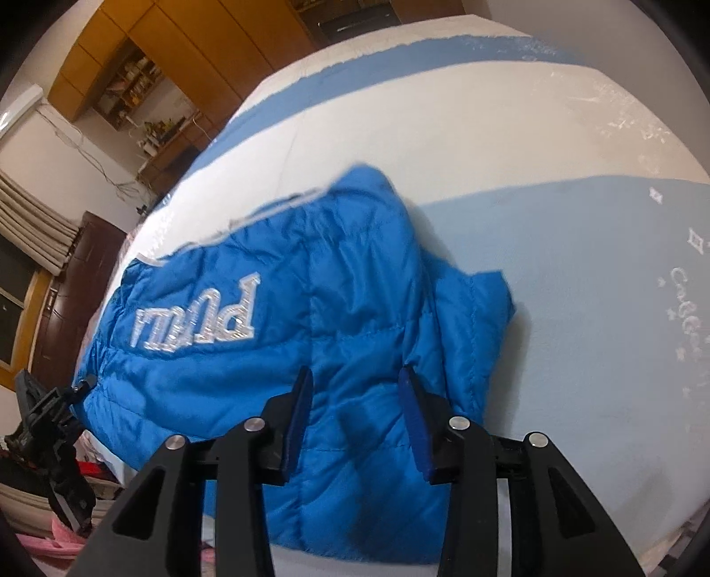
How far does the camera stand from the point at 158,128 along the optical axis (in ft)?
6.712

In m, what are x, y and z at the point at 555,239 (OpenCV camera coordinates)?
(0.149, -0.047, 0.160)

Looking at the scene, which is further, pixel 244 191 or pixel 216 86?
pixel 216 86

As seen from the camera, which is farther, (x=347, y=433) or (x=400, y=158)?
(x=400, y=158)

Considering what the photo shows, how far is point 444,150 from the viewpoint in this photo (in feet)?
0.807

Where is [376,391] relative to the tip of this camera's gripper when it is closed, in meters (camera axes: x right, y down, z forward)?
(0.010, 0.008, 0.003)

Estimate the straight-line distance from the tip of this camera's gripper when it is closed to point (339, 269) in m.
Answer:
0.064

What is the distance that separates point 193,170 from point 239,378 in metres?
0.699

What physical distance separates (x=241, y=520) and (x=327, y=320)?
0.381 feet

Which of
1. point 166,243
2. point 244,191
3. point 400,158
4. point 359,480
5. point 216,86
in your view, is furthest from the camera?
point 216,86

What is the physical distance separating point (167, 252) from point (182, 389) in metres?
0.381

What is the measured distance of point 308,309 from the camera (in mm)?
158

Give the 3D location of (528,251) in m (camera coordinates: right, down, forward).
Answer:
(0.125, -0.037, 0.167)

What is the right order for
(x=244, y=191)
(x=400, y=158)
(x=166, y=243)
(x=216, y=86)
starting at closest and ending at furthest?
(x=400, y=158)
(x=244, y=191)
(x=166, y=243)
(x=216, y=86)

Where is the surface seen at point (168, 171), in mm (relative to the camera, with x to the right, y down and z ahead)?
(-1928, -1348, 2113)

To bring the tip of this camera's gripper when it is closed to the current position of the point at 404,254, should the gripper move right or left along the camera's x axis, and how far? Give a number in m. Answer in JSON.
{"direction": "right", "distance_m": 0.026}

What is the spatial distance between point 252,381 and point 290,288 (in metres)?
0.063

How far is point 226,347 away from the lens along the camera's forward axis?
0.549ft

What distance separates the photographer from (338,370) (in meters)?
0.138

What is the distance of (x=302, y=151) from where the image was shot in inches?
14.20

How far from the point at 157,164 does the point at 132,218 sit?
0.613 metres

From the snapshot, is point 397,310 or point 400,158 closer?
point 397,310

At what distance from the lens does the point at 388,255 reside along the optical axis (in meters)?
0.150

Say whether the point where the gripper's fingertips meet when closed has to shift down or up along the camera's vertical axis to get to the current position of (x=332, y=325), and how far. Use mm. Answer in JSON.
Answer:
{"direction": "up", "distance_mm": 24}

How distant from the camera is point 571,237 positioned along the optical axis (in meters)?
0.155

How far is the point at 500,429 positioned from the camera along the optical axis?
5.14 inches

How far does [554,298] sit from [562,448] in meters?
0.097
